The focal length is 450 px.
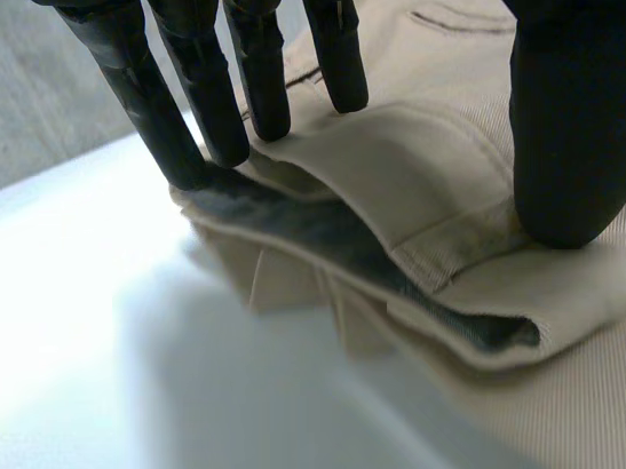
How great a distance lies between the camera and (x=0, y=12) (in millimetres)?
482

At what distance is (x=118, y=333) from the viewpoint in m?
0.34

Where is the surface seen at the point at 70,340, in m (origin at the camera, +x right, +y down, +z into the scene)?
(-0.182, 0.079, 0.343)

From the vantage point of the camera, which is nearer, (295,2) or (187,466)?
(187,466)

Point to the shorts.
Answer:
(424,180)

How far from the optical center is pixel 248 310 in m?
0.34

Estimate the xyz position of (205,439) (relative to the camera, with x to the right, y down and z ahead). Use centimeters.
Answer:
(-6.5, 12.4, 27.2)

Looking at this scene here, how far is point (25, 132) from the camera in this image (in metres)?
0.52

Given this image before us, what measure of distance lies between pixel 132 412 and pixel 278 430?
0.10 metres

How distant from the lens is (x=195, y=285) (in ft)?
1.19

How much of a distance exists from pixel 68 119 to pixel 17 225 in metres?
0.16

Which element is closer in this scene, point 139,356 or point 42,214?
point 139,356

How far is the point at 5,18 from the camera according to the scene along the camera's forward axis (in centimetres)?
48.5

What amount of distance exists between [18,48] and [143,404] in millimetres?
428

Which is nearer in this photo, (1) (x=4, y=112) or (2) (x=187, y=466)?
(2) (x=187, y=466)

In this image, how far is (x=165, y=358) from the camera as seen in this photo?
31.9 centimetres

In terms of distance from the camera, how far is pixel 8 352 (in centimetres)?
34.1

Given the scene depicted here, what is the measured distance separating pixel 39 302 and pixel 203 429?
19.5 centimetres
